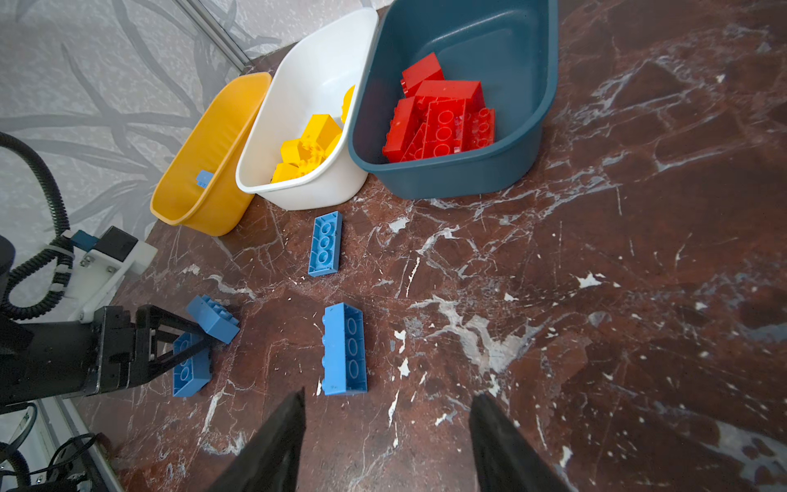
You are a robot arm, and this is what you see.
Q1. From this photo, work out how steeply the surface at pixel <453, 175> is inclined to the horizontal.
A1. 83 deg

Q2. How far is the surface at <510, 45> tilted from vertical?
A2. 87 deg

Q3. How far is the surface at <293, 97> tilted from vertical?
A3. 10 deg

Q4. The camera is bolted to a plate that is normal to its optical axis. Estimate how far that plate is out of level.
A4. 36 deg

